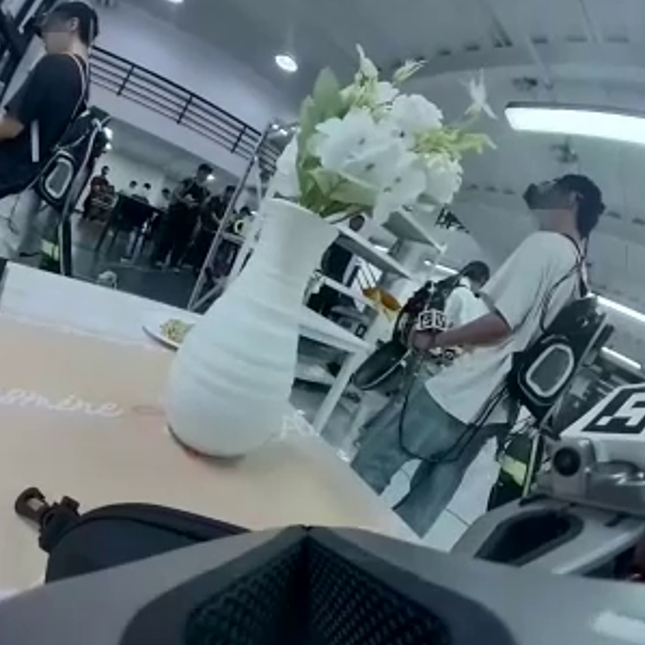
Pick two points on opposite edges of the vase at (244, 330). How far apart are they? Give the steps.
Real span ≈ 19.9 cm
Endpoints: (212, 454), (280, 199)
Span in the image = √((280 - 212)² + (454 - 199)²) = 264 px
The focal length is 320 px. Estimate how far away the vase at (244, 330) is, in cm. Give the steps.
Distance = focal length × real span / span in the image = 320 × 19.9 / 264 = 24.1 cm
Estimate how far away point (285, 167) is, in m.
0.254
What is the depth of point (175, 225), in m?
3.633
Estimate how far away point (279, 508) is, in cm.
23.7
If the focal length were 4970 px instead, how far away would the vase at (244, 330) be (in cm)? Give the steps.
Distance = focal length × real span / span in the image = 4970 × 19.9 / 264 = 374.6 cm
